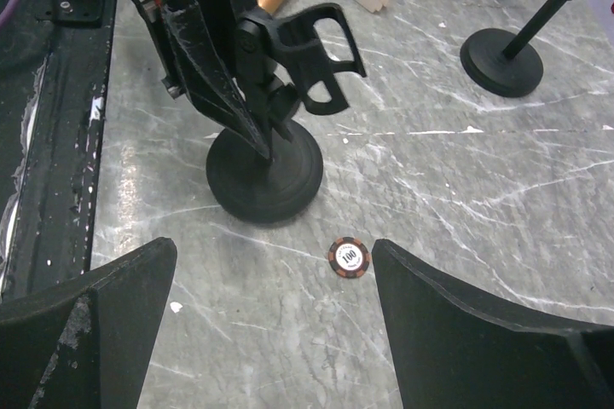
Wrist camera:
the poker chip side-to-side offset from the fingertips (inches)	right: 3
the poker chip forward distance from tips along the approach axis (inches)	4
